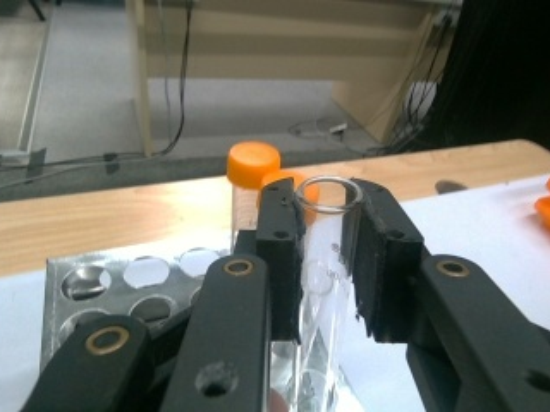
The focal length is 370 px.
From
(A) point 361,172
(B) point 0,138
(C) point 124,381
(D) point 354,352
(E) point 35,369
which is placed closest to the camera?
(C) point 124,381

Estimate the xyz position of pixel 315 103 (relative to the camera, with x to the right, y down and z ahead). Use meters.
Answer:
(0.242, -0.610, 2.224)

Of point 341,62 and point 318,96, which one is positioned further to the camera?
point 318,96

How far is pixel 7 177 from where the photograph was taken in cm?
133.6

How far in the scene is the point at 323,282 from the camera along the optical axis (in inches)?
3.71

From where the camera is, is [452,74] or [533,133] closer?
[533,133]

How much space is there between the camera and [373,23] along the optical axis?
1.519 meters

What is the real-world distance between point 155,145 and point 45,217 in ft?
4.501

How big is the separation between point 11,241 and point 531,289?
406 millimetres

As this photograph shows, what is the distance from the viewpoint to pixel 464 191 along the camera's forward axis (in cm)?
39.4

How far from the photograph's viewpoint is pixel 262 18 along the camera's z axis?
1354mm

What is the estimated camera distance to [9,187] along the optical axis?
1296mm

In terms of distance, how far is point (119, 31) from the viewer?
278.9 centimetres

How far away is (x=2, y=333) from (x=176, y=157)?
1.439 meters

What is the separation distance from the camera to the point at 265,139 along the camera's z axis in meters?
1.808

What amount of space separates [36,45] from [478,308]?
2.926m

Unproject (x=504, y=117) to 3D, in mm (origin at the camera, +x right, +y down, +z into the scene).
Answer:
(796, -307, 1268)

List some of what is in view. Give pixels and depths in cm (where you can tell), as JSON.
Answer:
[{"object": "clear tube", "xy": [323, 284]}, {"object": "metal rack", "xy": [134, 284], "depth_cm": 15.7}]
